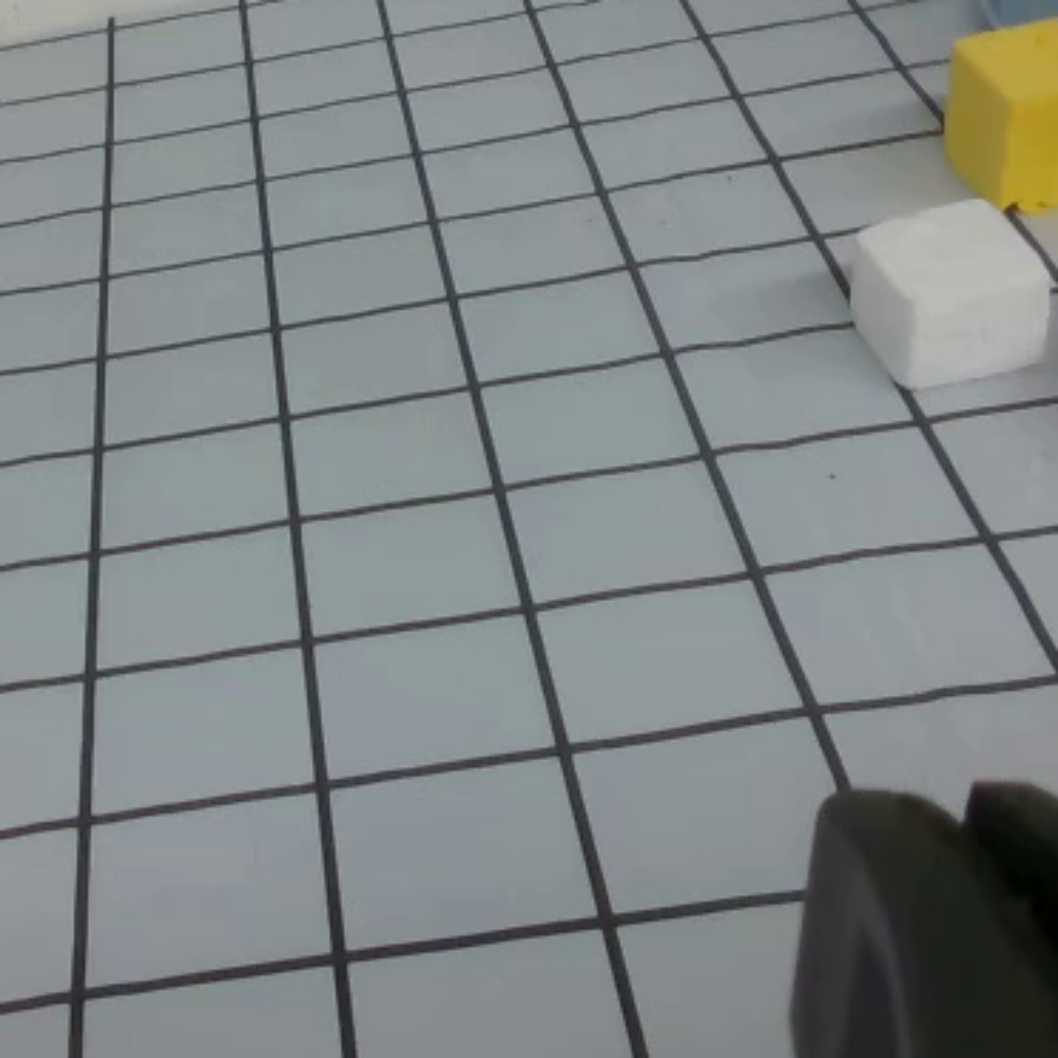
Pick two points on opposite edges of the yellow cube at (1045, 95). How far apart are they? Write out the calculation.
True size ≈ 4.9 cm
Opposite edges: (1035, 210), (1052, 17)
Size in the image = √((1052 − 1035)² + (210 − 17)²) = 194 px
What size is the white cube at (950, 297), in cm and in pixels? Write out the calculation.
True size ≈ 4.1 cm
Opposite edges: (929, 212), (971, 380)
Size in the image = √((971 − 929)² + (380 − 212)²) = 173 px
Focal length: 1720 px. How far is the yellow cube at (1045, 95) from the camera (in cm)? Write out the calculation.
Depth = focal length × true size ÷ size in the image = 1720 × 4.9 ÷ 194 = 43.4 cm
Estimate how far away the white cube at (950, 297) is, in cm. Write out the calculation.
Depth = focal length × true size ÷ size in the image = 1720 × 4.1 ÷ 173 = 40.8 cm
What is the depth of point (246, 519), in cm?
39.2
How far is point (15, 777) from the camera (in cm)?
34.3
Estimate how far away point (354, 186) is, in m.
0.497
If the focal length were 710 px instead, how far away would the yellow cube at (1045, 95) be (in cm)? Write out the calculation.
Depth = focal length × true size ÷ size in the image = 710 × 4.9 ÷ 194 = 17.9 cm
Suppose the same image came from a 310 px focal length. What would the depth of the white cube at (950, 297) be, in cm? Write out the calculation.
Depth = focal length × true size ÷ size in the image = 310 × 4.1 ÷ 173 = 7.3 cm
